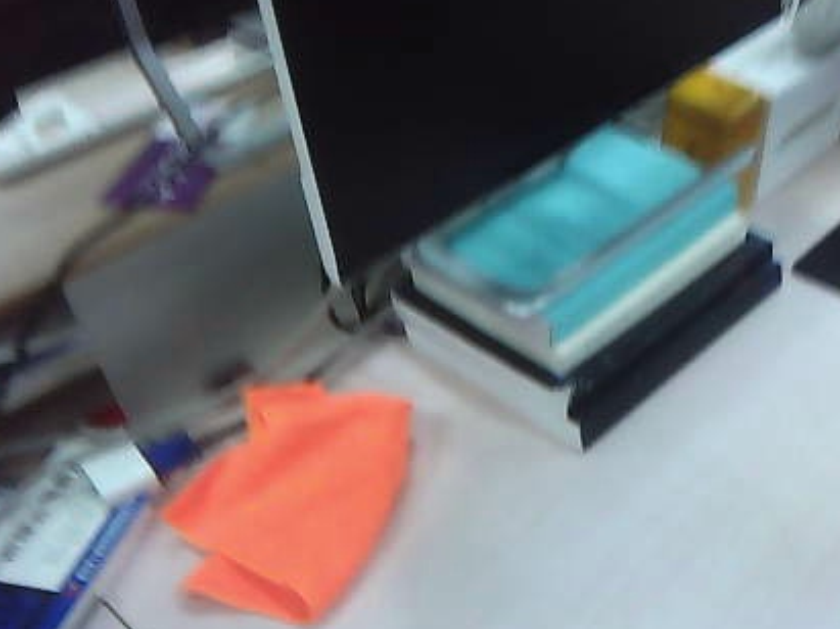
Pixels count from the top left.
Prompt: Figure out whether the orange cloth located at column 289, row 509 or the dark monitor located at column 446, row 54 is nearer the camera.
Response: The dark monitor sits closer.

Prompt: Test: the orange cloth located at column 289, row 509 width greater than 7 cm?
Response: Yes.

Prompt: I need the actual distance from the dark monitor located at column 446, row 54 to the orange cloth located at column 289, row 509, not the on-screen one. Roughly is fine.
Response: They're about 33 cm apart.

